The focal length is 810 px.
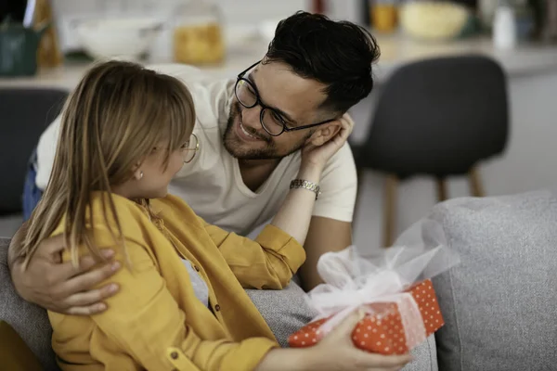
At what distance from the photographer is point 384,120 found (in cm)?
283

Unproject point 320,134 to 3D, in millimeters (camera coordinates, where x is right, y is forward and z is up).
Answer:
(92, 1763, 112)

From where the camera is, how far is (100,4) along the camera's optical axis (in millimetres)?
3852

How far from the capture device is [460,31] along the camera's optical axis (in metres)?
3.59

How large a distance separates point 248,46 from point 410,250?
214 centimetres

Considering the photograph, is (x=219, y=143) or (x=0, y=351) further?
(x=219, y=143)

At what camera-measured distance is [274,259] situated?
163 cm

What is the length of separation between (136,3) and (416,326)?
2.99 meters

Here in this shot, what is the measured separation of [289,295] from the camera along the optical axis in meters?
1.59

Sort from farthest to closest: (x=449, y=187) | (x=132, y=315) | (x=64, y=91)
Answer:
1. (x=449, y=187)
2. (x=64, y=91)
3. (x=132, y=315)

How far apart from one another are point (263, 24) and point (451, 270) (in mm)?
2068

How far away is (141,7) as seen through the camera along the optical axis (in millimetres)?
3918

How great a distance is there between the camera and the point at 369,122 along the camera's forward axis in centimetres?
319

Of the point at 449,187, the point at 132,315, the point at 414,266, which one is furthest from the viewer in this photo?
the point at 449,187

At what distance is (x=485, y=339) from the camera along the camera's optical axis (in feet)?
5.23

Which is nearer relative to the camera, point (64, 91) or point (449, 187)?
point (64, 91)

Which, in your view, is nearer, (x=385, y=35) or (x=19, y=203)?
(x=19, y=203)

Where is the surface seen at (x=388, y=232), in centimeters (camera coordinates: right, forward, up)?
(44, 328, -19)

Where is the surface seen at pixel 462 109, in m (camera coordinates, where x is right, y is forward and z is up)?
(0.65, 2.88, 0.27)

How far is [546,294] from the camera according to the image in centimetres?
157

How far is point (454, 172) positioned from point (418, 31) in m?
0.81

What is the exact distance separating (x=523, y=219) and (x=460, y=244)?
0.14m

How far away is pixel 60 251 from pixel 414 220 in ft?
7.84
